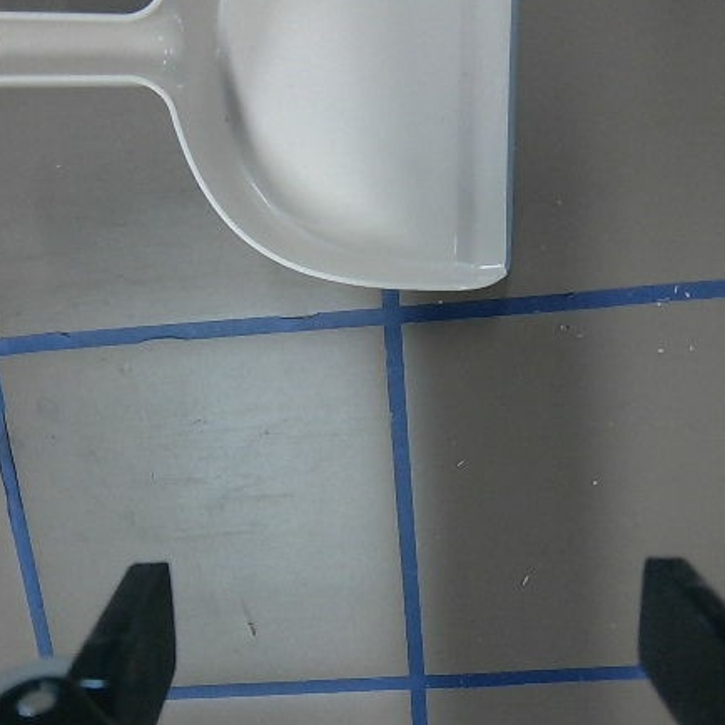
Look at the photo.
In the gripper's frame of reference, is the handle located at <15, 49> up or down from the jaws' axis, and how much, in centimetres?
14 centimetres up
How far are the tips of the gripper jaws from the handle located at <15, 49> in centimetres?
approximately 30 centimetres
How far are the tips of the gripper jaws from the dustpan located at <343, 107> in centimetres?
approximately 30 centimetres
